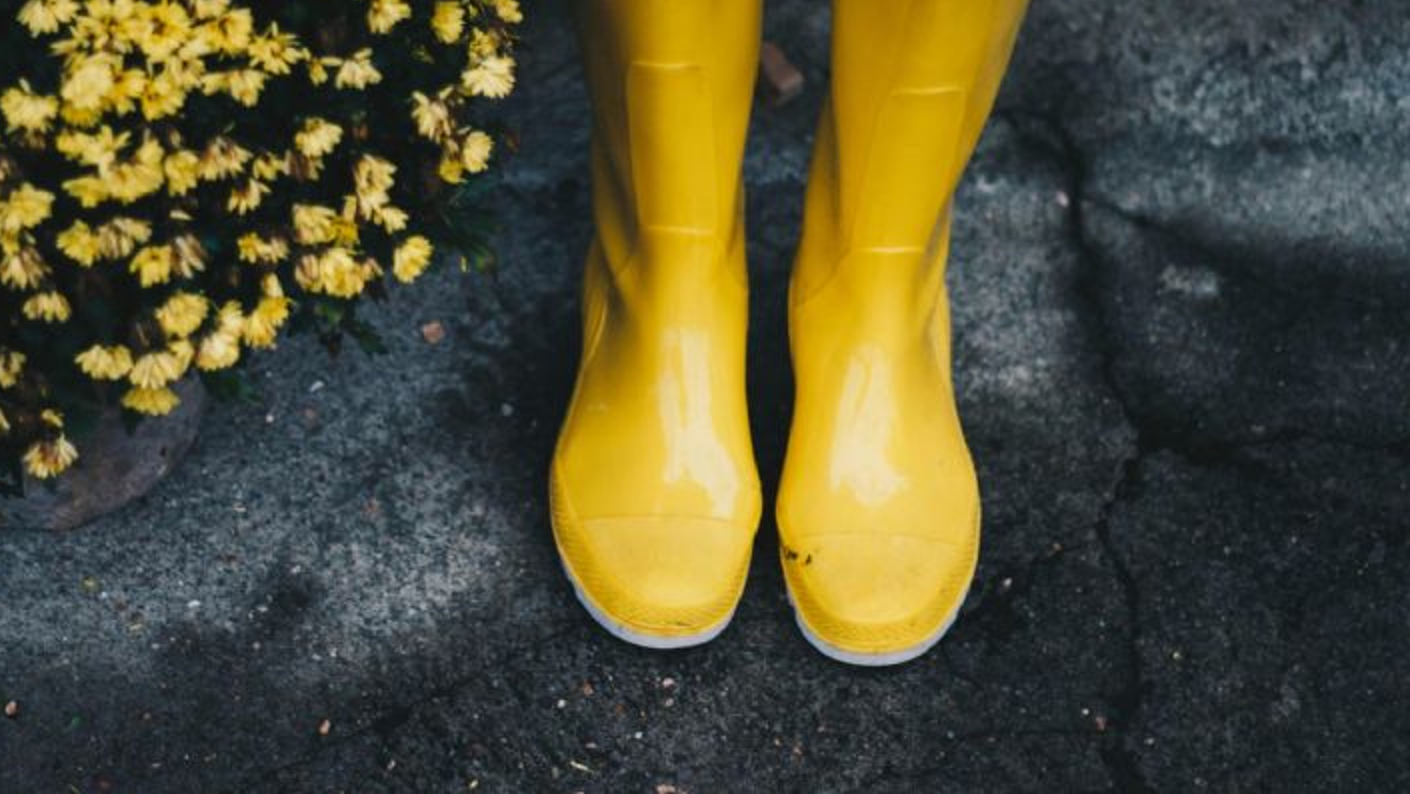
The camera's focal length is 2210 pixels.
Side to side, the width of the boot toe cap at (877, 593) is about 9 cm.
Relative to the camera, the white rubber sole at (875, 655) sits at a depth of 115 cm.
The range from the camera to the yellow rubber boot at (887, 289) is 114 cm.
